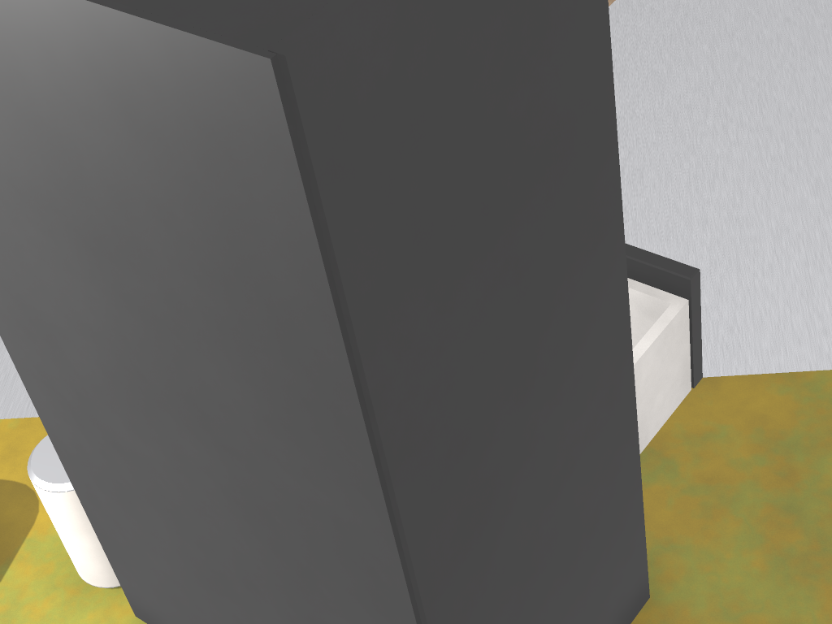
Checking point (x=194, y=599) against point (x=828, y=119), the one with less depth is point (x=194, y=599).
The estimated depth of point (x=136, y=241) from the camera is 0.680 m.
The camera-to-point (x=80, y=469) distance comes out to 0.938 m.
